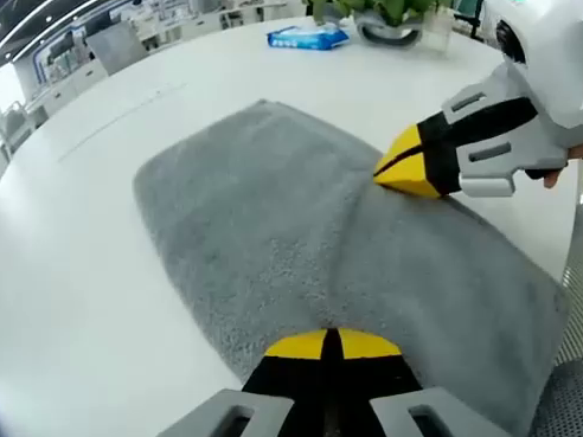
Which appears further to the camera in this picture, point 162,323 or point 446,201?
point 446,201

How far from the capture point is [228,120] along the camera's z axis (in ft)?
0.839

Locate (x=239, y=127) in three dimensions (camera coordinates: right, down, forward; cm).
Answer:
(-5.5, -9.3, 24.3)

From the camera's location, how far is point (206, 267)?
0.147m

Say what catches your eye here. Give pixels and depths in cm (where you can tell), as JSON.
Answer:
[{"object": "folded grey towel", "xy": [328, 245], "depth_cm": 14.5}, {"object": "white table", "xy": [79, 257]}]

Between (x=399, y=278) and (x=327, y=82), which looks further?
(x=327, y=82)

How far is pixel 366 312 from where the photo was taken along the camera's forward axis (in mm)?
120

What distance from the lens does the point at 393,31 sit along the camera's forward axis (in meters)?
0.436

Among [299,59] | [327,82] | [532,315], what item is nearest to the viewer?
[532,315]

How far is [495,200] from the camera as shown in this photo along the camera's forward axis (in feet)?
0.563

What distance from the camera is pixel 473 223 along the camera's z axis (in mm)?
145

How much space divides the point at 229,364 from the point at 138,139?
307mm

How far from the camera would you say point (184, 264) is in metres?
0.151

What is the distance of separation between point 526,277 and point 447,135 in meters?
0.113

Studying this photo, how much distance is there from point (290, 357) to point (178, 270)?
0.330 ft

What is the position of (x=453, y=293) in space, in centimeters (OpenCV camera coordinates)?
(9.0, 4.3, 11.7)

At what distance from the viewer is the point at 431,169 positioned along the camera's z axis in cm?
13.1

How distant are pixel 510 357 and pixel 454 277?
2.50 inches
